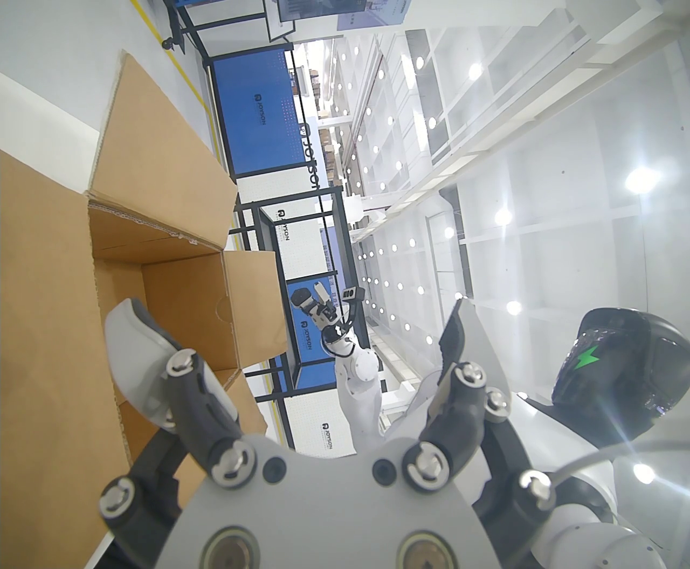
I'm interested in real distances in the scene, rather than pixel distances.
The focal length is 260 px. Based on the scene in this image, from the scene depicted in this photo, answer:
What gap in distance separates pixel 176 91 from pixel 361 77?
437.1 cm

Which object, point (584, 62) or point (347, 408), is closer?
point (347, 408)

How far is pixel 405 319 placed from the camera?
6.838m

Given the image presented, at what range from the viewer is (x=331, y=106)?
5683 mm

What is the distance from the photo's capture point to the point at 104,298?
0.367 metres

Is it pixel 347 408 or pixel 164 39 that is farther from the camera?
pixel 164 39

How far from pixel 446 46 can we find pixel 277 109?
321.8 cm

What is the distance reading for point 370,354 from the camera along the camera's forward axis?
0.648 metres

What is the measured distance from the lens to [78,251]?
0.550ft

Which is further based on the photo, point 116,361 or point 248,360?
point 248,360

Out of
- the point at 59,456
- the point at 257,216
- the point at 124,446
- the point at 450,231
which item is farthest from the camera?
the point at 450,231

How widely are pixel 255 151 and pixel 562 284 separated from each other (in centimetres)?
474.9

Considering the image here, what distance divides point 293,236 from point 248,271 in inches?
110.10

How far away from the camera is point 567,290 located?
11.825 feet

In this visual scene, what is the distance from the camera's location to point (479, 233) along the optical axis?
15.264 feet

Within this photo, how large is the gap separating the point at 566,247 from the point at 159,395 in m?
4.955

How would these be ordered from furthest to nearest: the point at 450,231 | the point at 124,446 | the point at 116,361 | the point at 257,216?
1. the point at 450,231
2. the point at 257,216
3. the point at 124,446
4. the point at 116,361

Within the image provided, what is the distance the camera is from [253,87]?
3226 mm

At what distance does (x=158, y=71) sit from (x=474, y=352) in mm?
2817

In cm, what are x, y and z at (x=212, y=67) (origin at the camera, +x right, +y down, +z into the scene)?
(-149.0, -282.7, 311.3)

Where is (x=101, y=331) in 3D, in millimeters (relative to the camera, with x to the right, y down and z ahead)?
(-164, 30, 178)

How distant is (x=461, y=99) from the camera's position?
4.257m

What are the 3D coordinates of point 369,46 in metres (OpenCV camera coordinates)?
(0.715, -4.368, 4.408)
